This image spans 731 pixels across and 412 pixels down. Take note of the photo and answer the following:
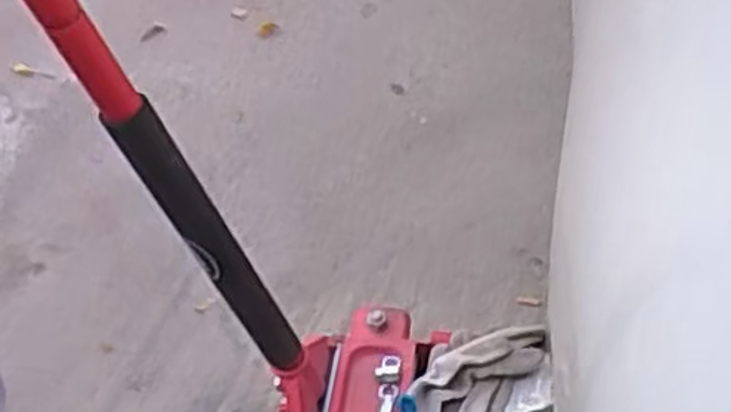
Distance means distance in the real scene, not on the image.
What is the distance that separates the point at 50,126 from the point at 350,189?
553 millimetres

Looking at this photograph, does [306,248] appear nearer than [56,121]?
Yes

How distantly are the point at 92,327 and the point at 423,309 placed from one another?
476 mm

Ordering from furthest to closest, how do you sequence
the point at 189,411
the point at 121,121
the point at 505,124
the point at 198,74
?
the point at 198,74 → the point at 505,124 → the point at 189,411 → the point at 121,121

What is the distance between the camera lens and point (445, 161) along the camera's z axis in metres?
1.497

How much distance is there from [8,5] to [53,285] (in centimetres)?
74.7

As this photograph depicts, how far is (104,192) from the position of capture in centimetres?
160.0

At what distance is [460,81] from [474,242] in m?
0.441

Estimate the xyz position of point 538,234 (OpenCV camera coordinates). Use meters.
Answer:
(0.254, 0.040, 1.393)

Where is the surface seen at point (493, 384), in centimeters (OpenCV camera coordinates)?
(14.1, 19.8, 104.2)

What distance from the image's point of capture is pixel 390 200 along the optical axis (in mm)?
1485

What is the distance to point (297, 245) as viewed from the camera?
4.779 feet

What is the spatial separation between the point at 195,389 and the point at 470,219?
459mm

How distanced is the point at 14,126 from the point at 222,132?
0.353 meters

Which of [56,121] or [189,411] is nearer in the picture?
[189,411]

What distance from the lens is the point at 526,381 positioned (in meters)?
1.036

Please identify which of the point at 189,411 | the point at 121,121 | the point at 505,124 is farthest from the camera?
the point at 505,124

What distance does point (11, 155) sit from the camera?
5.556 feet

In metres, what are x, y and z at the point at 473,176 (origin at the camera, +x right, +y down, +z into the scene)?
(0.165, -0.045, 1.466)

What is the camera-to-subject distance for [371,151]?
5.196 feet

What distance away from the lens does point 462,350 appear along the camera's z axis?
41.36 inches

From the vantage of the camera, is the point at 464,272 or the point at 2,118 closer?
the point at 464,272

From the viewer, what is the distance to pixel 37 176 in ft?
5.440
